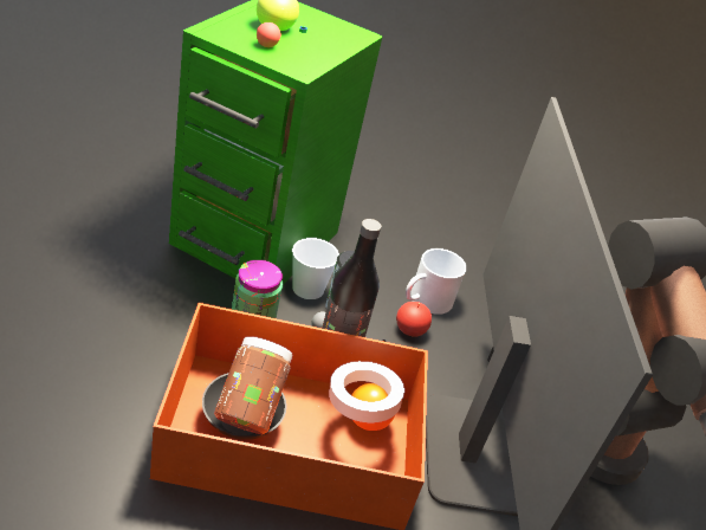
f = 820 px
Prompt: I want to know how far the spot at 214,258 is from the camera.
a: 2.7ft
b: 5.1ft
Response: b

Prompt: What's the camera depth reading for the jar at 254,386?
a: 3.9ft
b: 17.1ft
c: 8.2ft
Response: a

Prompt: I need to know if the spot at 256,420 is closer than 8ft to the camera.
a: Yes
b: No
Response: a

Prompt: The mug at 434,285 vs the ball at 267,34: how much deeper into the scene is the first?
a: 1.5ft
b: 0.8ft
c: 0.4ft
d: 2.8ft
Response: b

